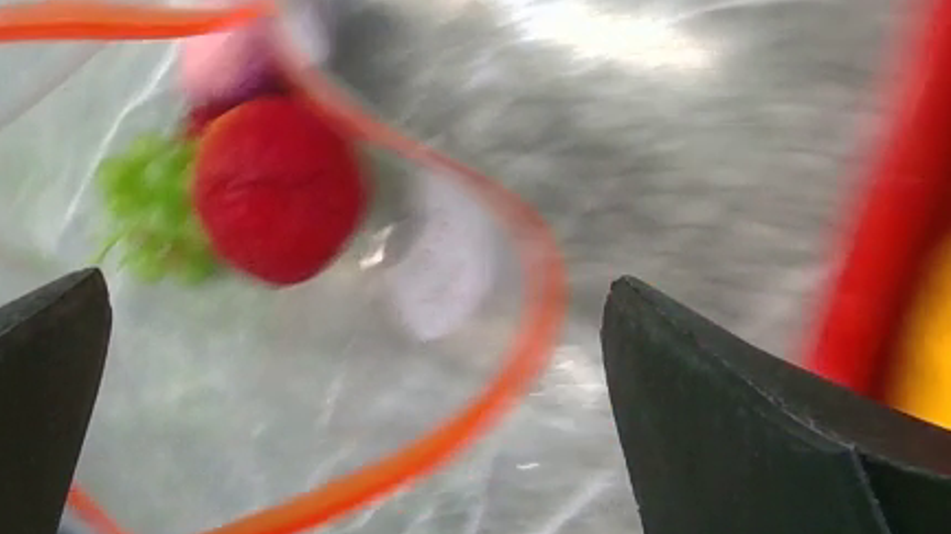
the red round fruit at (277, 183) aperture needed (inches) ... 2.6
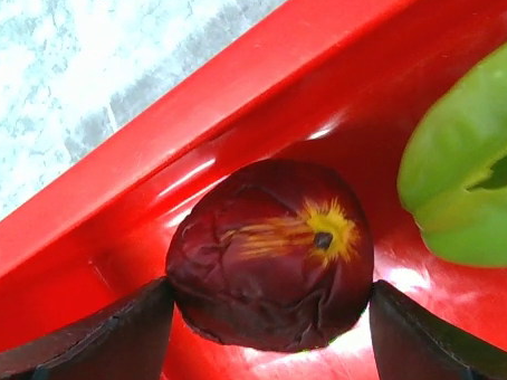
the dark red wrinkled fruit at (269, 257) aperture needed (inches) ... 2.4
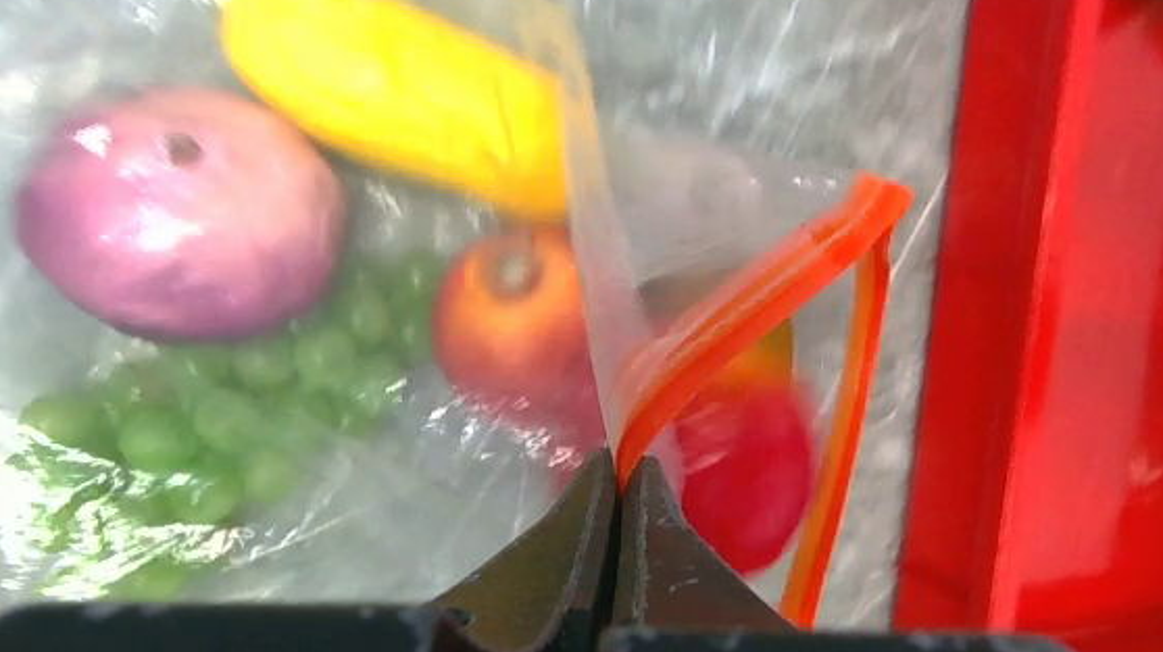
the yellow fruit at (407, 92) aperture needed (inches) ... 1.8
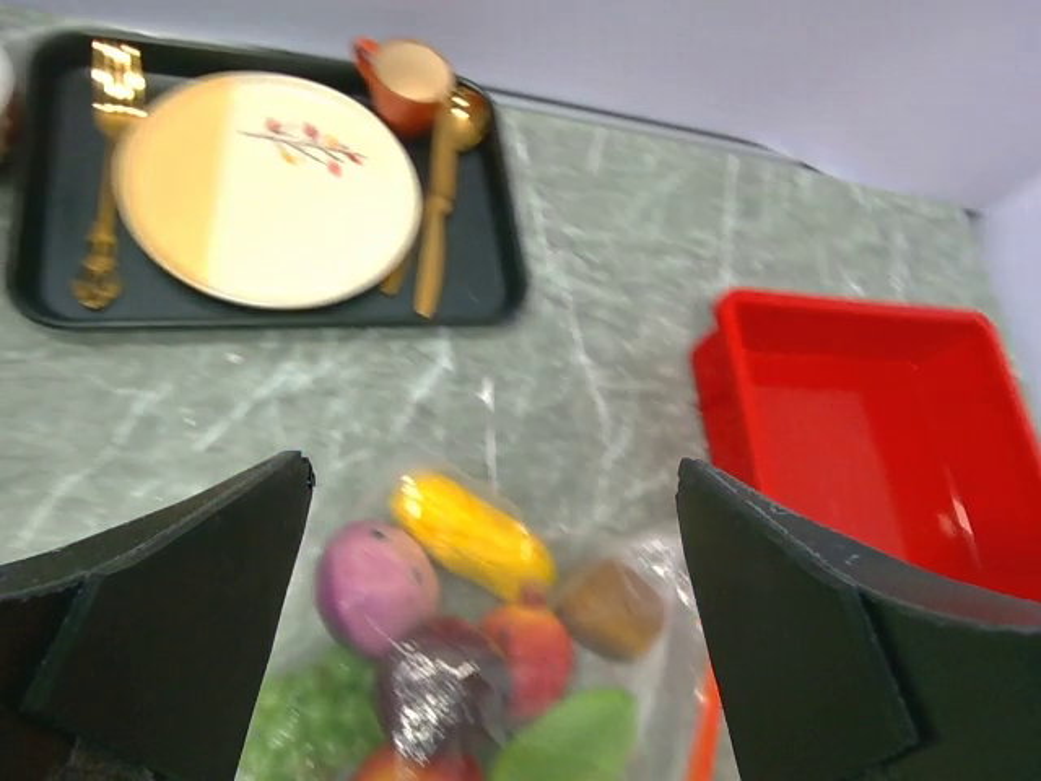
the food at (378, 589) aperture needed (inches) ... 2.6
